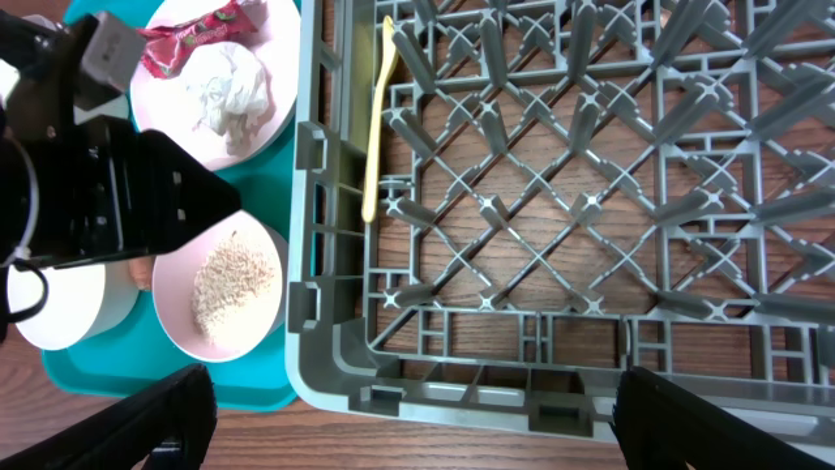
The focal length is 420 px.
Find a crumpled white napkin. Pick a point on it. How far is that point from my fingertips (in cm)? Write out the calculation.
Where the fingertips would meet: pixel (413, 388), depth ~ 9.5 cm
Crumpled white napkin: pixel (230, 85), depth ~ 35.0 cm
Forward = object depth - fingertip depth = 35.0 - 9.5 = 25.5 cm
Right of the fingertips ~ -15.3 cm
Down from the fingertips ~ -15.7 cm
Distance = sqrt(forward**2 + right**2 + down**2) = sqrt(25.5**2 + (-15.3)**2 + (-15.7)**2) = 33.6 cm
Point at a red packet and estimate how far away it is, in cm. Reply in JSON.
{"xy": [196, 31], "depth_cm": 35.1}
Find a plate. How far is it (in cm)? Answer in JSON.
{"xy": [176, 97], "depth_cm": 39.3}
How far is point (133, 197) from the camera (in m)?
0.198
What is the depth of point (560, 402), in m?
0.222
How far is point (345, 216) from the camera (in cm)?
29.7
